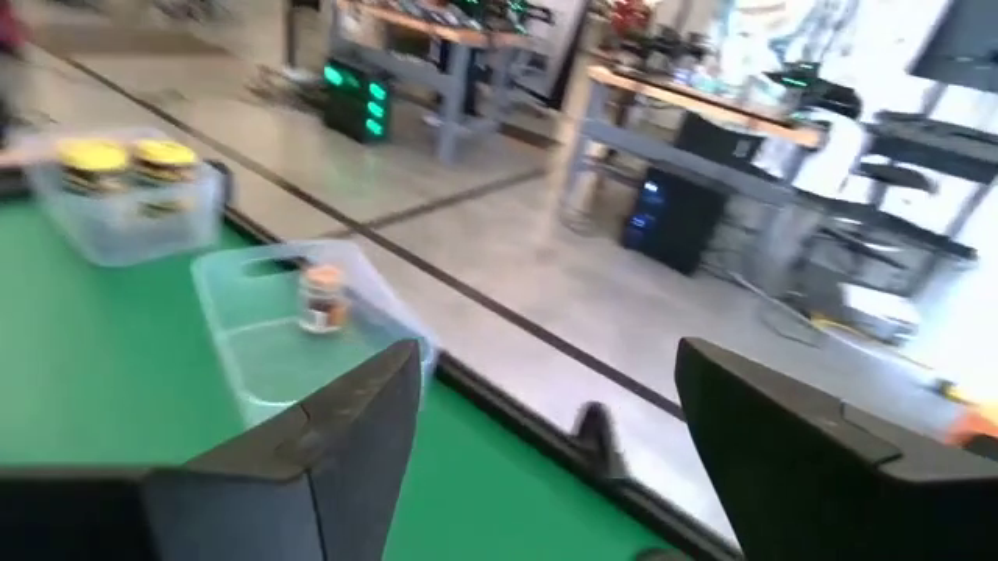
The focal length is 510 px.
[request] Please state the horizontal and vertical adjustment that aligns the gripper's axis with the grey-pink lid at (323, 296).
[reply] Left 0.172 metres, down 0.123 metres.
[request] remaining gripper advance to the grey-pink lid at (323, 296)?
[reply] 0.335 metres.
